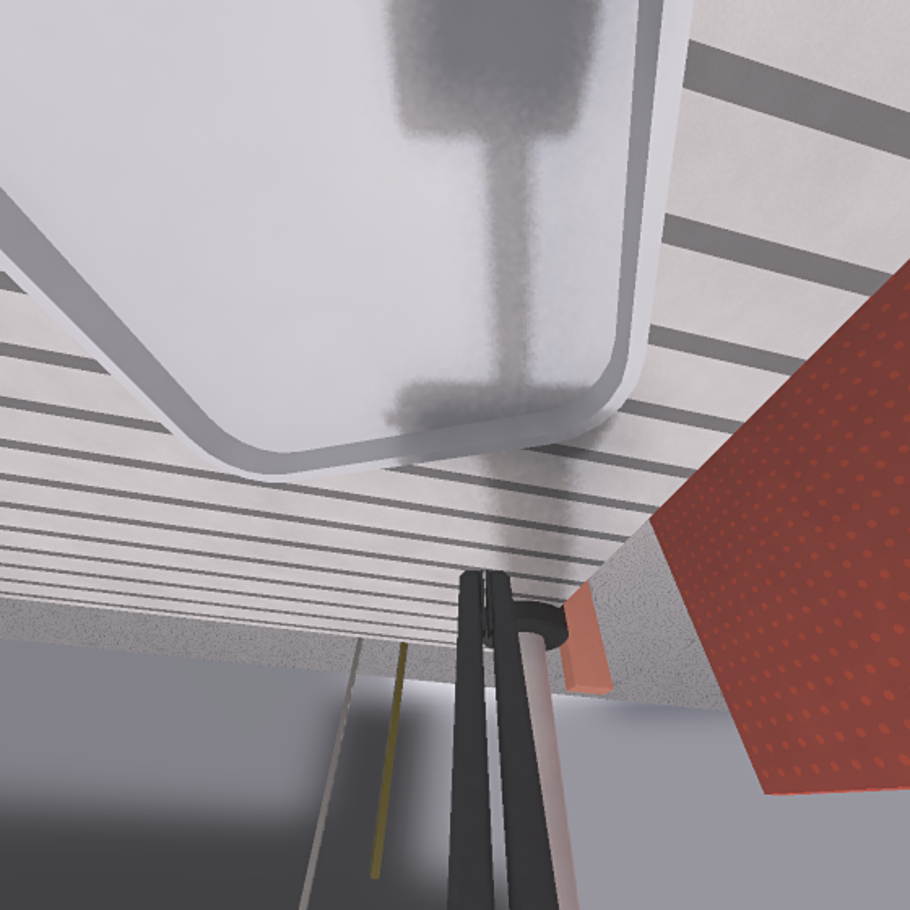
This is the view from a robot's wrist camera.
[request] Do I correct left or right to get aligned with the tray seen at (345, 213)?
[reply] Left
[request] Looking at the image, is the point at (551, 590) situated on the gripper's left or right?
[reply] Right
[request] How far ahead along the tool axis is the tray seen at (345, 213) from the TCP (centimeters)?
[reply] 9.0 cm
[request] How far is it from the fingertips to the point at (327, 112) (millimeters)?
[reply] 148 mm
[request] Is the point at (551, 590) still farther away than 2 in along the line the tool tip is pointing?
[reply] Yes
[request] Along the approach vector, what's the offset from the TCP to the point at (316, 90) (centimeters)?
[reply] 8.9 cm
